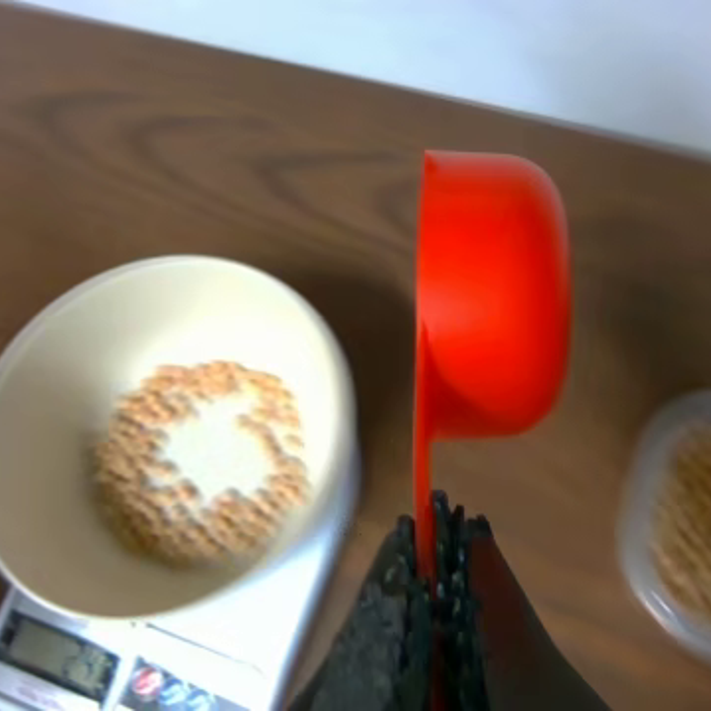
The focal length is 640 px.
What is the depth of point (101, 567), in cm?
29.5
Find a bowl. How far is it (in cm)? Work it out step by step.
Pixel: (172, 309)
Opposite edges: (79, 285), (230, 587)
Size in pixels = √((230 - 79)² + (587 - 285)²) = 338 px
Real size ≈ 16.2 cm
Depth = focal length × real size / size in pixels = 640 × 16.2 / 338 = 30.7 cm
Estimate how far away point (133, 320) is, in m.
0.329
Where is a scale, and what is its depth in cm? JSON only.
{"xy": [202, 660], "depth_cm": 31.7}
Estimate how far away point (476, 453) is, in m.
0.374
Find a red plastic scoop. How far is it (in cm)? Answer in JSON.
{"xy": [514, 334], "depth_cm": 10.0}
